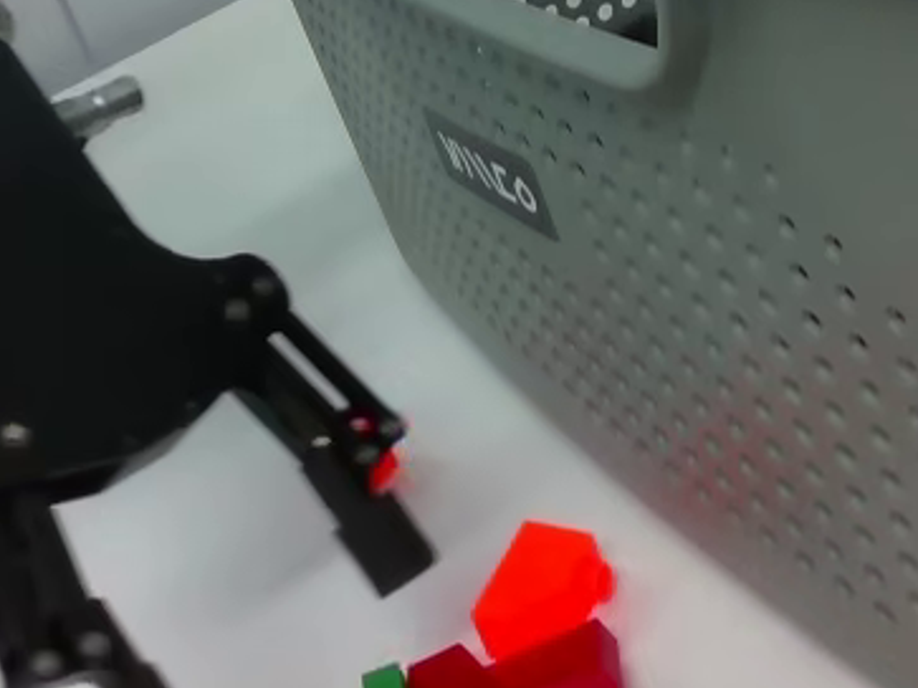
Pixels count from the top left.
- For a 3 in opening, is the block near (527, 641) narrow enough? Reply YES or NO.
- YES
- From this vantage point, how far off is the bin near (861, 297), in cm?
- Estimated at 22.7 cm.
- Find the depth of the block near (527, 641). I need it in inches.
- The block near (527, 641) sits about 13.5 in away.
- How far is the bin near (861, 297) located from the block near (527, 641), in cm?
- Estimated: 14.9 cm.
